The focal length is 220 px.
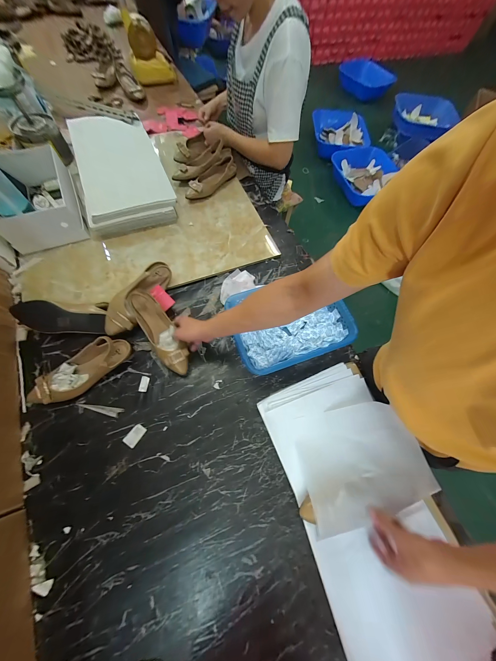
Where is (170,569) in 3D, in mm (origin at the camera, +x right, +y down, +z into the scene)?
(-164, 511, 468)

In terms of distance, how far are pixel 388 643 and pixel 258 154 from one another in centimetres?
134.8

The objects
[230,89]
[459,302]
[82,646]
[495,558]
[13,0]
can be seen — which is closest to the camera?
[459,302]

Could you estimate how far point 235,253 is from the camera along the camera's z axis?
2.516 feet

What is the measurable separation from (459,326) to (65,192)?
40.19 inches

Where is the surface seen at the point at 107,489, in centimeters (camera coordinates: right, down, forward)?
(-32.7, 37.1, 51.3)

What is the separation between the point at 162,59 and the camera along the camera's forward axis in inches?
46.54

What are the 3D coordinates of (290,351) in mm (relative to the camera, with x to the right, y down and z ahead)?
(120, 58, 616)

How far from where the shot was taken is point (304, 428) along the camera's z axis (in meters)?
0.545

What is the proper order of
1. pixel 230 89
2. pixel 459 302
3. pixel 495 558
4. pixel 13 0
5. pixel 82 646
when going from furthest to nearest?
pixel 13 0, pixel 230 89, pixel 82 646, pixel 495 558, pixel 459 302

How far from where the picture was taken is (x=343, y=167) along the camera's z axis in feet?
6.623

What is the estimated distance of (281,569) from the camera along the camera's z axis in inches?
18.78

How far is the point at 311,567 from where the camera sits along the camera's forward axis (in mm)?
478

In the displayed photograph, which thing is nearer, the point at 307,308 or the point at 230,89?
the point at 307,308

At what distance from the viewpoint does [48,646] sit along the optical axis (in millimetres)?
418

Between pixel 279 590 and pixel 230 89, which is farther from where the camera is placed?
pixel 230 89

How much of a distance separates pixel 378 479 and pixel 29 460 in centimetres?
80.8

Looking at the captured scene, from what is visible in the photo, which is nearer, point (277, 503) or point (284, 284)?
point (284, 284)

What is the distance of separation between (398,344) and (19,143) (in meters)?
1.340

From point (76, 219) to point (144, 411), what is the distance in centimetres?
64.1

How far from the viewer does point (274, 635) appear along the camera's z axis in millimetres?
439

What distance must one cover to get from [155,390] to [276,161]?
2.982ft

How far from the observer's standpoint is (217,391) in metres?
0.611
